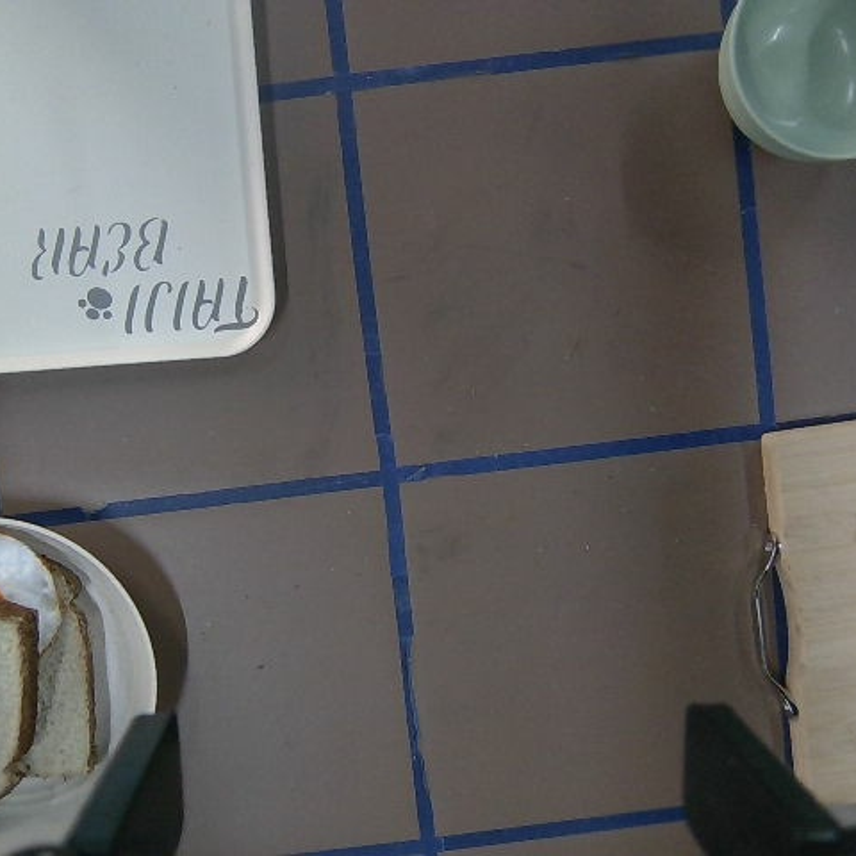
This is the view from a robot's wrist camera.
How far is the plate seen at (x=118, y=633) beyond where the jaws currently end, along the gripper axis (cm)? around 34.4 cm
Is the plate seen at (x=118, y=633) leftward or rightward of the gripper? left
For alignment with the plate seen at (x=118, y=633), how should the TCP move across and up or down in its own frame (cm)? left by 16.6 cm / down by 10.9 cm
